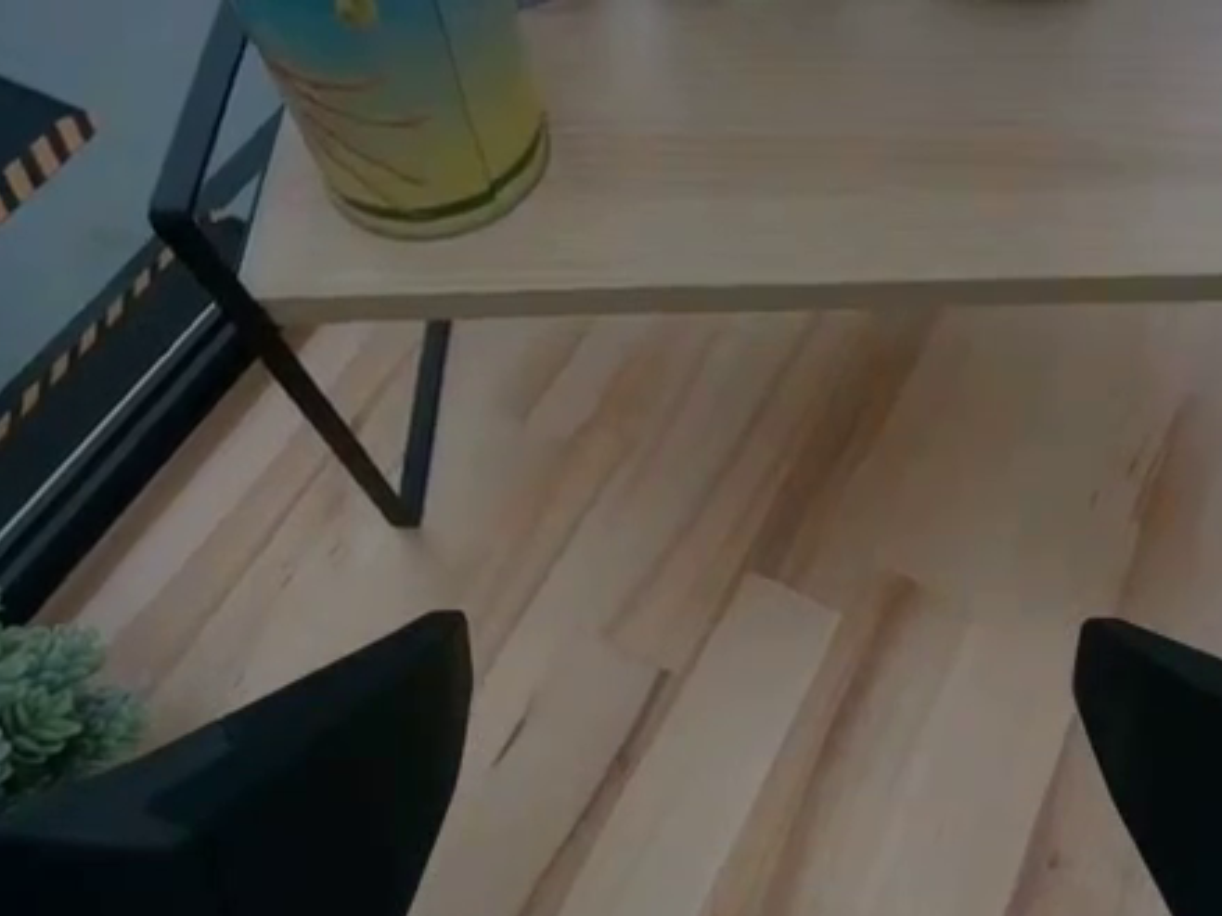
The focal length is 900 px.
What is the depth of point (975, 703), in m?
0.340
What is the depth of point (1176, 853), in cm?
8.9
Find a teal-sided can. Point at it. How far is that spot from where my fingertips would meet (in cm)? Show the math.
Where the fingertips would meet: at (796, 666), depth: about 11.0 cm
Teal-sided can: at (402, 70), depth: about 20.8 cm
Ahead = object depth - fingertip depth = 20.8 - 11.0 = 9.8 cm
Right of the fingertips: about -8.2 cm
Down from the fingertips: about -12.1 cm
Total distance = sqrt(ahead^2 + right^2 + down^2) = sqrt(9.8^2 + (-8.2)^2 + (-12.1)^2) = 17.6 cm
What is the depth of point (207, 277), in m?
0.237
